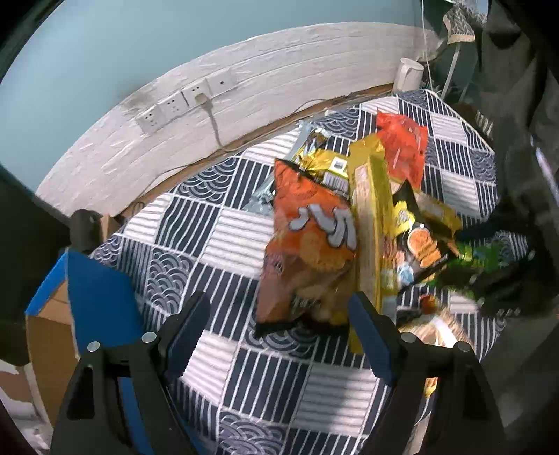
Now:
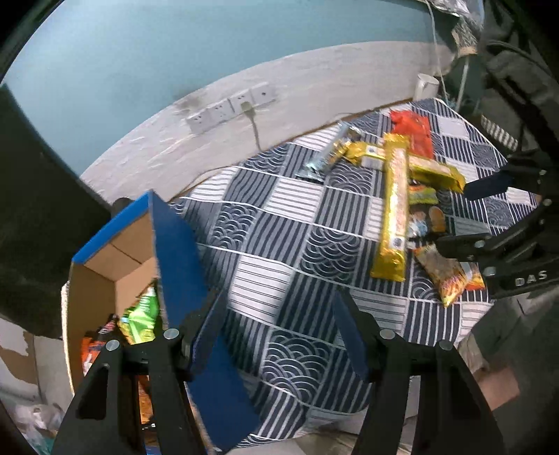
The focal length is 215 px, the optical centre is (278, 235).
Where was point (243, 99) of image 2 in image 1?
[198, 90]
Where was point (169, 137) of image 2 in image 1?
[119, 140]
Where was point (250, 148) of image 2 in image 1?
[210, 144]
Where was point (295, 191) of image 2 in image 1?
[240, 230]
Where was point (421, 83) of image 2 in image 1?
[404, 69]
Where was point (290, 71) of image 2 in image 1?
[254, 55]
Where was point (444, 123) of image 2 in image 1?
[438, 122]
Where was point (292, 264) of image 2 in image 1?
[236, 337]
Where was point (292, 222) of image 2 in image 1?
[235, 278]
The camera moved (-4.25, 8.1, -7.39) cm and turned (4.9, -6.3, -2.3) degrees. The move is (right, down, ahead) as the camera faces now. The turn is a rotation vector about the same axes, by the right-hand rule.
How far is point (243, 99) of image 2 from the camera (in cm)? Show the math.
Same point in image 1: (198, 90)
Lens distortion: too large to triangulate
Estimated depth ~ 66.8 cm
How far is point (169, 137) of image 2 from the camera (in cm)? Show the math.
Same point in image 1: (119, 140)
Lens distortion: too large to triangulate
Estimated depth ~ 66.3 cm
